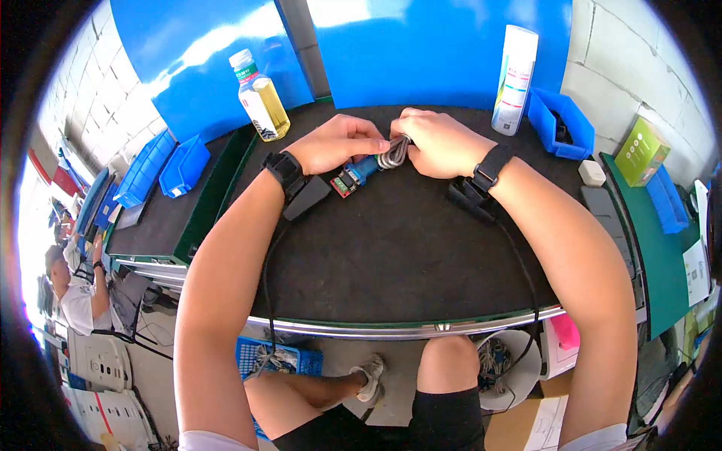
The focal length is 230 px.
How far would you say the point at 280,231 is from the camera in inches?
11.13

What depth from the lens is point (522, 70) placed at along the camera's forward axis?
0.760 feet

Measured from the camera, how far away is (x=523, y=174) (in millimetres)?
196

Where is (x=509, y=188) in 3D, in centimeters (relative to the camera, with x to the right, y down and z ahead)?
(14.2, -4.1, 21.0)

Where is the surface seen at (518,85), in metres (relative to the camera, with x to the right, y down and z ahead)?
(0.225, -0.221, 0.255)

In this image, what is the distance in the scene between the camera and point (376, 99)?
41.0 centimetres

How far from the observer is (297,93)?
418 millimetres

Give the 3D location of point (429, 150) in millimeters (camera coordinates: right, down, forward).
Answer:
(67, -94, 262)

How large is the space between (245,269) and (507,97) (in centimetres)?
44.5

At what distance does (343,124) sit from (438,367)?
49.6 centimetres

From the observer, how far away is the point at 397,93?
39.8 centimetres

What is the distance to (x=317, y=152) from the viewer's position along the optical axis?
279 millimetres

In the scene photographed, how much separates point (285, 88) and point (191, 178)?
29.7cm

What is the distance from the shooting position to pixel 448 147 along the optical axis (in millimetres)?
250

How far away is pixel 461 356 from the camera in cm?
40.7
